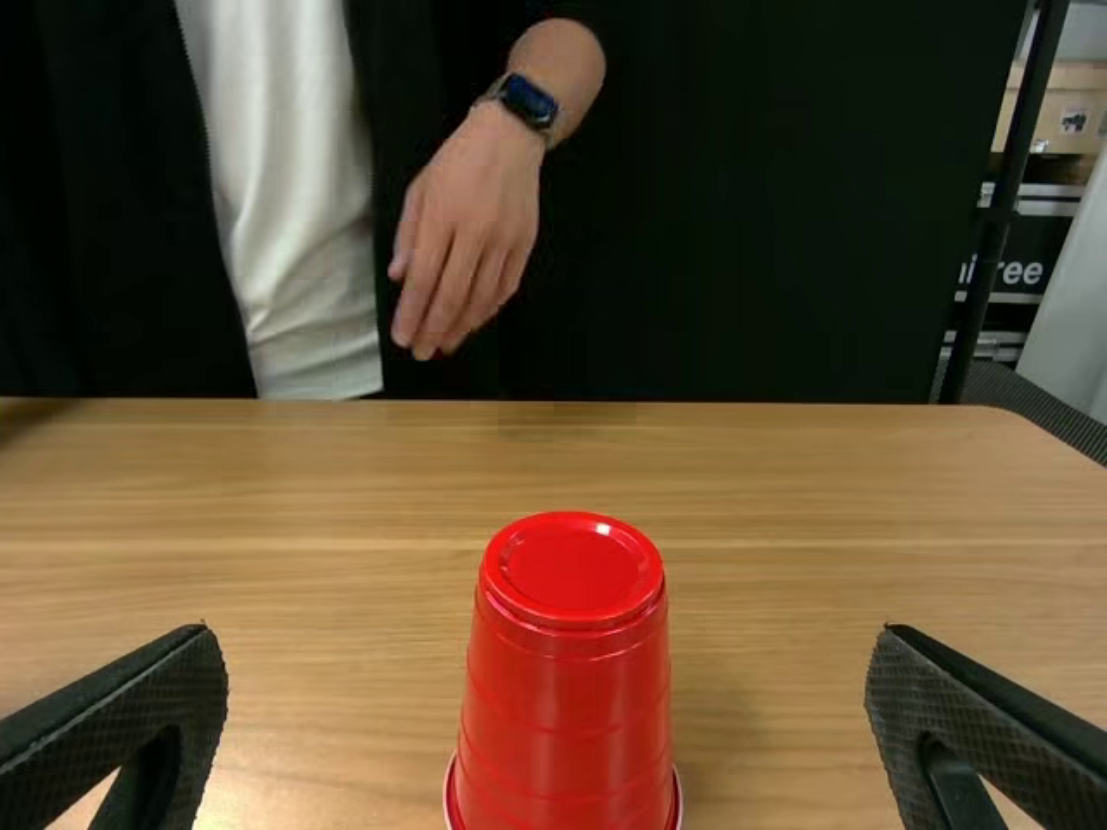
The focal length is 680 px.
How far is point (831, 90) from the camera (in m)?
0.85
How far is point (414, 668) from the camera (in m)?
0.33
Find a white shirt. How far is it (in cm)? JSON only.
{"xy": [270, 59], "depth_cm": 54.4}
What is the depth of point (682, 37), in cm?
78.1
